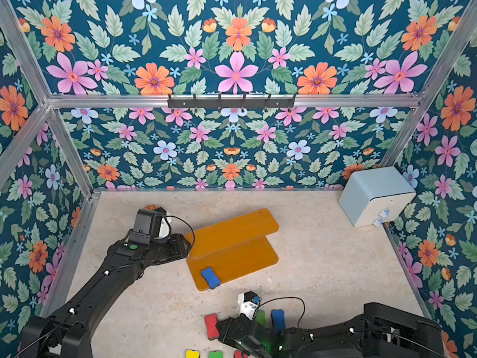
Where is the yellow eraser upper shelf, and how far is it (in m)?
(191, 357), 0.812 m
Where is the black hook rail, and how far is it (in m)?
(195, 103), 0.936 m
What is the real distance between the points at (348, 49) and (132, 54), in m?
0.616
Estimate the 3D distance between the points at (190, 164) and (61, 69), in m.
0.516
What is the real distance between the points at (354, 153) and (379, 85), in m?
0.265
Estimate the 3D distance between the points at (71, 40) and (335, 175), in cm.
102.8
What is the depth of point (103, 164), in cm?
117.5
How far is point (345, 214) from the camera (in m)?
1.148
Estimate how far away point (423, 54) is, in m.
0.863
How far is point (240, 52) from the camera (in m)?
0.854
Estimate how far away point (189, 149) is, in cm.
112.8
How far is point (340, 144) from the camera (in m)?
1.108
